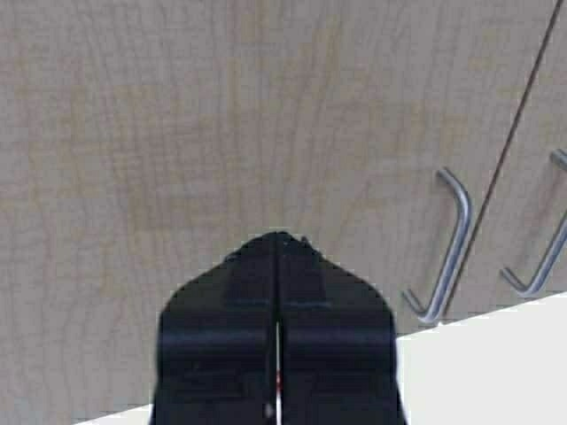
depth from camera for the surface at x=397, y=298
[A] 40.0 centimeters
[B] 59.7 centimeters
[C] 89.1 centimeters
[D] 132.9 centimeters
A
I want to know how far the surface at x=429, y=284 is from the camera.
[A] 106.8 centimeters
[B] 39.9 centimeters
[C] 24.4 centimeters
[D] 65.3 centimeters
B
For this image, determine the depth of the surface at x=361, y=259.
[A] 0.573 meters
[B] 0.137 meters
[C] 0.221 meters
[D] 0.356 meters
D
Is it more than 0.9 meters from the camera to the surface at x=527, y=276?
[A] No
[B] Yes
A
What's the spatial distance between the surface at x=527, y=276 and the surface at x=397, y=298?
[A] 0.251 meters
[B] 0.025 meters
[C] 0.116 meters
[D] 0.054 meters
C
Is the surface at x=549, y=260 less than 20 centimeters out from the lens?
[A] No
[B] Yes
A
